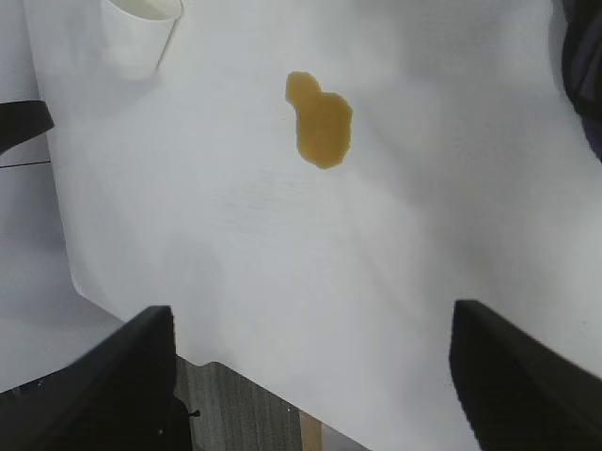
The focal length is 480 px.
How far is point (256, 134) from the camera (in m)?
0.403
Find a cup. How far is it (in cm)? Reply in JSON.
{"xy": [142, 32], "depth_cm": 48.9}
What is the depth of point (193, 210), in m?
0.485
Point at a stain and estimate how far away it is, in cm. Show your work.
Pixel: (321, 119)
Endpoints: (311, 74), (333, 166)
Size in pixels = sqrt((333 - 311)**2 + (166 - 74)**2) = 95 px
Real size ~ 7.0 cm
Depth = focal length * real size / size in pixels = 480 * 7.0 / 95 = 35.4 cm
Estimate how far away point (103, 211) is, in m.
0.622
